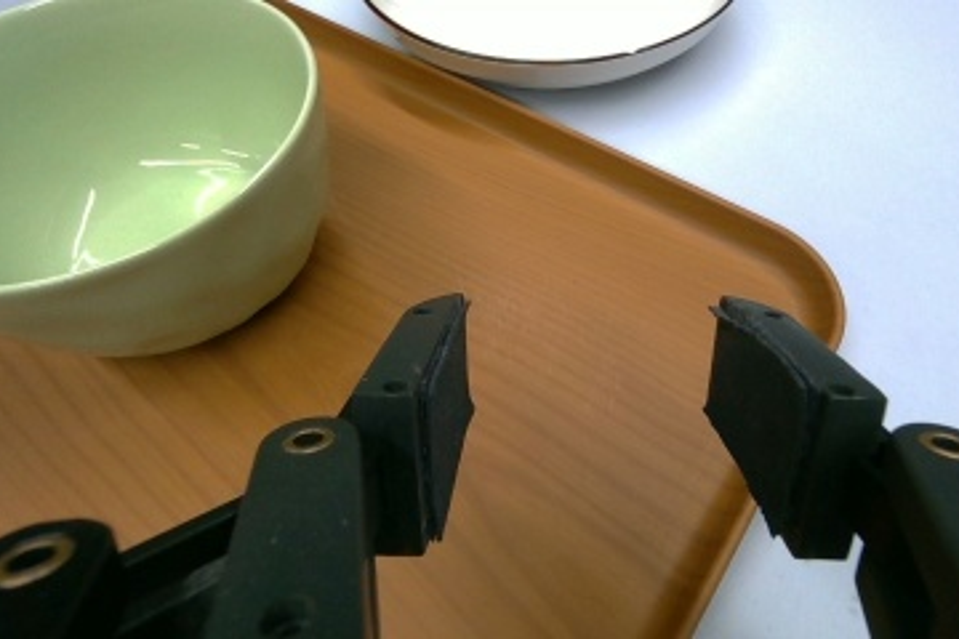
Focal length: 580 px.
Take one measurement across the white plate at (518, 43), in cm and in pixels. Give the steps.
Actual size ≈ 11.8 cm
Opposite edges: (403, 43), (693, 43)
Apparent size = 693 − 403 = 290 px
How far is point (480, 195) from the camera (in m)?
0.219
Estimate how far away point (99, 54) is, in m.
0.188
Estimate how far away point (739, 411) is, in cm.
9.4
